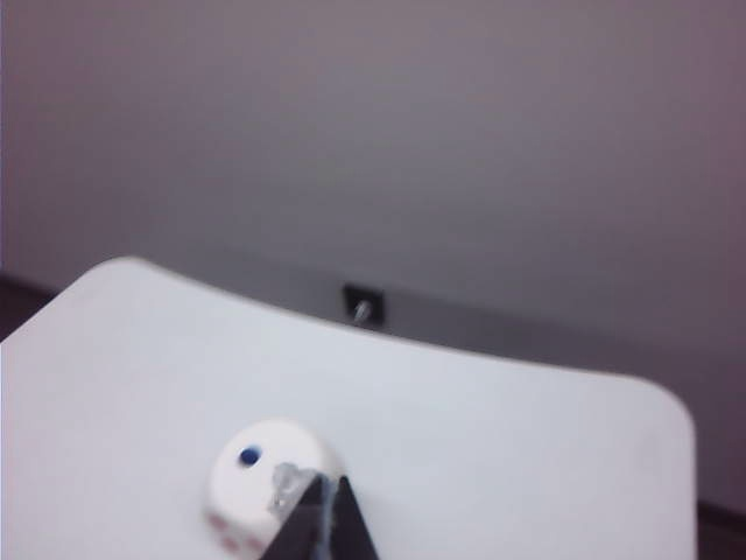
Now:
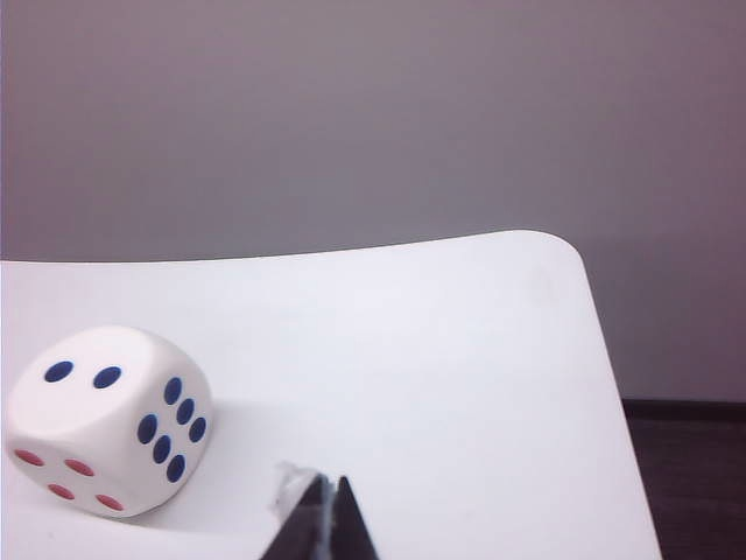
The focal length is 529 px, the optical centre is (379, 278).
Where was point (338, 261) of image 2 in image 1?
[462, 366]
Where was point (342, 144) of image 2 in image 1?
[480, 216]
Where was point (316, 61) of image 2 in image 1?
[475, 145]
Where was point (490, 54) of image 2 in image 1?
[647, 173]
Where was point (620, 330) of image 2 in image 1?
[716, 440]
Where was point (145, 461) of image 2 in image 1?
hidden
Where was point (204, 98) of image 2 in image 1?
[366, 153]
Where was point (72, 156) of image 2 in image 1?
[243, 173]
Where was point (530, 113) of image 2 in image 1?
[675, 232]
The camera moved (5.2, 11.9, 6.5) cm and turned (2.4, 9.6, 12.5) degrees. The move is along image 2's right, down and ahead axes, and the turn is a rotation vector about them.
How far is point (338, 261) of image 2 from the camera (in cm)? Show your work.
Match in image 1: (462, 366)
Lens distortion: small
Corrected for the turn = (462, 366) rotated by (-2.4, -9.6, -12.5) degrees = (393, 377)
Shift in y = 377 − 261 = 116 px
Pixels from centre = 377 − 278 = 99 px
Depth = (focal length × move down − pixels from centre × move ahead) ÷ shift = (529 × 11.9 − 99 × 6.5) ÷ 116 = (6295.1 − 643.5) ÷ 116 = 5651.6 ÷ 116 = 48.7 cm
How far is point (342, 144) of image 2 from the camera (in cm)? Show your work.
Match in image 1: (480, 216)
Lens distortion: small
Corrected for the turn = (480, 216) rotated by (-2.4, -9.6, -12.5) degrees = (378, 229)
Shift in y = 229 − 144 = 85 px
Pixels from centre = 229 − 278 = -49 px
Depth = (focal length × move down − pixels from centre × move ahead) ÷ shift = (529 × 11.9 − (-49) × 6.5) ÷ 85 = (6295.1 − (-318.5)) ÷ 85 = 6613.6 ÷ 85 = 77.8 cm
